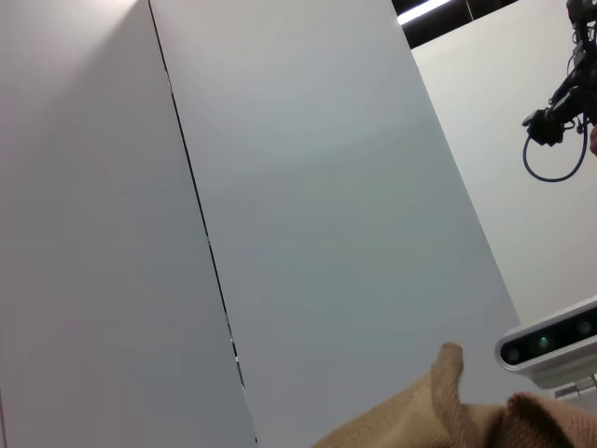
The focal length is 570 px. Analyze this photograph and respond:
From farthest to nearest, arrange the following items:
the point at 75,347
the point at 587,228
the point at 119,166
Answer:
the point at 587,228 > the point at 119,166 > the point at 75,347

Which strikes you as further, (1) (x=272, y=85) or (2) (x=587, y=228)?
(2) (x=587, y=228)

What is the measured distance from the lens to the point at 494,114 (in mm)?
1855

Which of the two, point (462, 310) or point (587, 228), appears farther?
point (587, 228)

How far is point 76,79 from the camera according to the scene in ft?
2.42

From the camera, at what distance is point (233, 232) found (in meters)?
0.93

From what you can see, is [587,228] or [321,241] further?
[587,228]

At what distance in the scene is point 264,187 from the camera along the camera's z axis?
92.0 centimetres

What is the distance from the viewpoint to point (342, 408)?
857 mm

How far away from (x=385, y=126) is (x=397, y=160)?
0.06 metres

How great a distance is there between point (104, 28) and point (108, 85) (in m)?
0.10

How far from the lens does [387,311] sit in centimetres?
85.1

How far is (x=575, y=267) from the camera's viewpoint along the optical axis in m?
1.77

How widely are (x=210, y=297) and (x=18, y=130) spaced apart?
394mm

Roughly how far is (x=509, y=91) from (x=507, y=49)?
13.9 cm

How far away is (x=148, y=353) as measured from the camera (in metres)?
0.71

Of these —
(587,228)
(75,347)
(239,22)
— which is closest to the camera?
(75,347)

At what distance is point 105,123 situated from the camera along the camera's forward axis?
30.34 inches

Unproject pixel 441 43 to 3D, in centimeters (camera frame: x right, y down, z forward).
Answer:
(50.2, -61.5, 192.3)

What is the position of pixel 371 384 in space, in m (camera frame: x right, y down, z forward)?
(0.118, 0.235, 0.848)

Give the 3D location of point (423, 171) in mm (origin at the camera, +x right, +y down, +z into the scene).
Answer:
(196, -83, 854)

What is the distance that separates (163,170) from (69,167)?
215 millimetres

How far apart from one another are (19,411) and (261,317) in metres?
0.43
